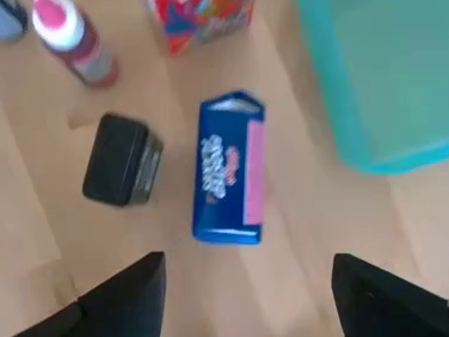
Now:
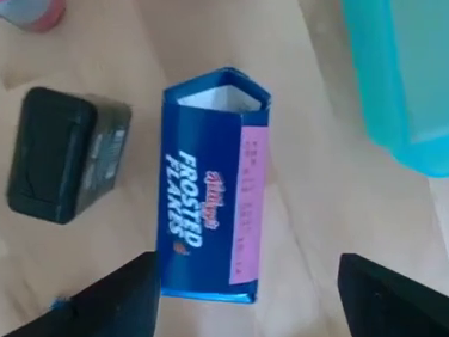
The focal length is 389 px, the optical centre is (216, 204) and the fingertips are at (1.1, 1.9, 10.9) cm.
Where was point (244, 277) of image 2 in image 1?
[252, 219]
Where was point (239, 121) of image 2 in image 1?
[247, 118]
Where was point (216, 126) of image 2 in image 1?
[232, 120]
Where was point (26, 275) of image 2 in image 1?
[72, 274]
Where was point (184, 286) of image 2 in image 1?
[212, 224]
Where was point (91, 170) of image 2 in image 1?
[139, 173]
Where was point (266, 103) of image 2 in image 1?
[263, 108]
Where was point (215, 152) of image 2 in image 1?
[232, 135]
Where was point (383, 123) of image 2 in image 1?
[344, 131]
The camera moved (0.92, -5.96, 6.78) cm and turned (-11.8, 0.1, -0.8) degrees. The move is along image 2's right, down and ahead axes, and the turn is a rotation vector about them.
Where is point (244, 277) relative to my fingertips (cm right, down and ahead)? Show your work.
Same point in image 1: (252, 219)
Lens distortion: small
Without the rotation = (252, 219) rotated by (11.8, -0.1, 0.8) degrees = (252, 139)
Shift in y = 139 − 277 = -138 px
Pixels from centre = 139 − 204 = -65 px
Depth = (focal length × move down − pixels from centre × move ahead) ÷ shift = (389 × (-5.96) − (-65) × 6.78) ÷ (-138) = (-2318.44 − (-440.7)) ÷ (-138) = -1877.74 ÷ (-138) = 13.6 cm
Right of the camera = (x − centre x) × depth ÷ focal length = (244 − 216) × 13.6 ÷ 389 = 1.0 cm
Down from the camera = (y − centre y) × depth ÷ focal length = (277 − 204) × 13.6 ÷ 389 = 2.6 cm
Offset = (right, down, depth) − fingertips = (1.0, 2.6, 13.6) − (1.1, 1.9, 10.9) = (-0.1, 0.7, 2.7) cm
Would the fingertips close on that exact spot? no
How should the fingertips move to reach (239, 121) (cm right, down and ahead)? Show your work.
Same point in image 1: (247, 118)
Lens distortion: small
Without the rotation = (247, 118) rotated by (11.8, -0.1, 0.8) degrees = (250, 29)
Shift in y = 29 − 121 = -92 px
Pixels from centre = 29 − 204 = -175 px
Depth = (focal length × move down − pixels from centre × move ahead) ÷ shift = (389 × (-5.96) − (-175) × 6.78) ÷ (-92) = (-2318.44 − (-1186.5)) ÷ (-92) = -1131.94 ÷ (-92) = 12.3 cm
Right of the camera = (x − centre x) × depth ÷ focal length = (239 − 216) × 12.3 ÷ 389 = 0.7 cm
Down from the camera = (y − centre y) × depth ÷ focal length = (121 − 204) × 12.3 ÷ 389 = -2.6 cm
Offset = (right, down, depth) − fingertips = (0.7, -2.6, 12.3) − (1.1, 1.9, 10.9) = (-0.4, -4.5, 1.4) cm
Would the fingertips close on that exact spot? no
